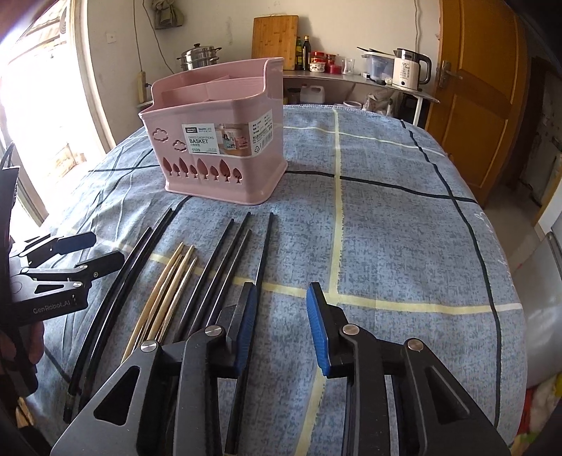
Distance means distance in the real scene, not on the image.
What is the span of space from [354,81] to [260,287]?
111.8 centimetres

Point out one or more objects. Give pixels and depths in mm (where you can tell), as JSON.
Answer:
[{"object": "kettle", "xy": [407, 70], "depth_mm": 685}, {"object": "cutting board", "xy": [274, 39]}, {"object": "wooden door", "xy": [481, 88]}, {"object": "pink divided chopstick basket", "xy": [225, 151], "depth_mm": 184}]

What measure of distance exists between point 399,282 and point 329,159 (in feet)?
0.61

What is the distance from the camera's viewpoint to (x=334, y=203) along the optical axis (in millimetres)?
211

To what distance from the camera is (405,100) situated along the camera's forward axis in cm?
104.9

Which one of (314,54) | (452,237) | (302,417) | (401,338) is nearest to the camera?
(302,417)

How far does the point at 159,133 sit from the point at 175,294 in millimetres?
166

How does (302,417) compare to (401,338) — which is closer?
(302,417)

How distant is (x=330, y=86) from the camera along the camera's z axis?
1.18 meters

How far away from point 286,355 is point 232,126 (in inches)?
6.91

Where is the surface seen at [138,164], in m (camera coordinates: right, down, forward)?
(-0.250, -0.127, 0.310)

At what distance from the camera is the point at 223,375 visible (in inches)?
2.55

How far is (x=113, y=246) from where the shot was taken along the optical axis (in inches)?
7.33

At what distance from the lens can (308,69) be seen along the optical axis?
43.33 inches

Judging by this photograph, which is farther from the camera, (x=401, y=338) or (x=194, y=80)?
(x=194, y=80)

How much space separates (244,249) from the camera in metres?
0.18

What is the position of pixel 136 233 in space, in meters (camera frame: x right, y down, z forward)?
(-0.154, -0.002, 0.197)

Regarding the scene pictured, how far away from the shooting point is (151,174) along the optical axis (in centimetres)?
27.3
